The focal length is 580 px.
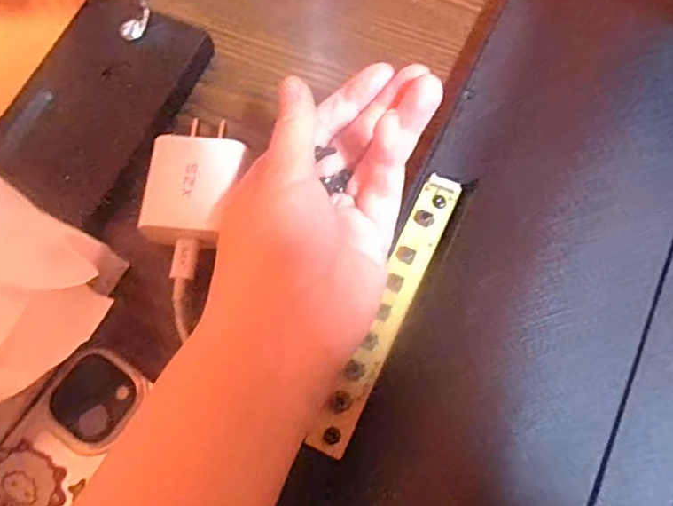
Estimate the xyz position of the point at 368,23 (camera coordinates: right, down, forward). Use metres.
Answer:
(0.017, -0.119, 0.300)

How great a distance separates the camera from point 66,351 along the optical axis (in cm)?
21.1

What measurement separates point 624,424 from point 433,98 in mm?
129

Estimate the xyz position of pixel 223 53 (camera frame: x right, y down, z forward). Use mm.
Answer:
(-58, -101, 296)

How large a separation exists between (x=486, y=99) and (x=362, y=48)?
73mm

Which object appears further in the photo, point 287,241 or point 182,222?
point 182,222

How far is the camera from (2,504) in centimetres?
22.1

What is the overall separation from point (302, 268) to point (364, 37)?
0.159m

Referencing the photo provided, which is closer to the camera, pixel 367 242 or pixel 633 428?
pixel 633 428

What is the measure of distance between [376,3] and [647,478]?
248mm

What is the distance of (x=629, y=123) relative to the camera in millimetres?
236

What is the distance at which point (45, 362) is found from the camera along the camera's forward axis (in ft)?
0.685

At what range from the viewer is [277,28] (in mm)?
302

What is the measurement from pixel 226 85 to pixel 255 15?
0.045 m

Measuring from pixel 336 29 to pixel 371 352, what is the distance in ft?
0.559

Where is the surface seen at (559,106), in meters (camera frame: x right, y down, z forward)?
(0.096, -0.063, 0.250)

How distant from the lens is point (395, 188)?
0.215m

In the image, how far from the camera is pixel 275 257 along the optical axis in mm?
191

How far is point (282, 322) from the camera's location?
0.188 metres

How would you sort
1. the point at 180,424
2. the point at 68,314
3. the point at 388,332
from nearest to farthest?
1. the point at 180,424
2. the point at 68,314
3. the point at 388,332

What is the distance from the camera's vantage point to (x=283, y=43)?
0.299 metres

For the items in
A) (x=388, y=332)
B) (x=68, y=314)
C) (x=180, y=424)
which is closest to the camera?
(x=180, y=424)

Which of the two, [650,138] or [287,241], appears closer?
[287,241]
